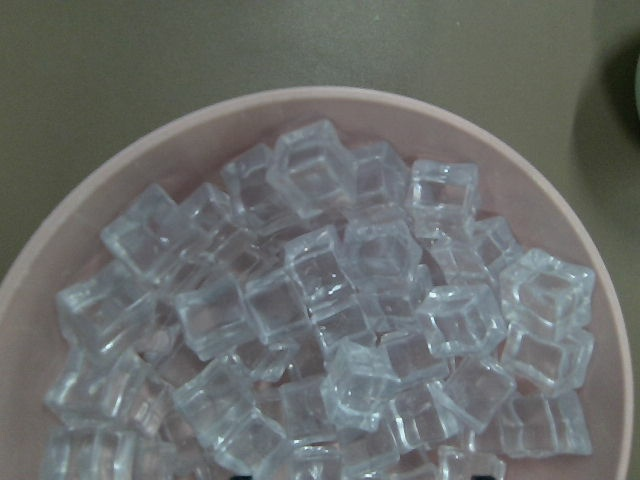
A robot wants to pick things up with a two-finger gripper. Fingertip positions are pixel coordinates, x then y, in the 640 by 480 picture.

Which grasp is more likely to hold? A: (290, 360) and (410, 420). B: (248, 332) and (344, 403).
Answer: A

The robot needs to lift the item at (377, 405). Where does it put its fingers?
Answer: [[306, 364], [404, 405]]

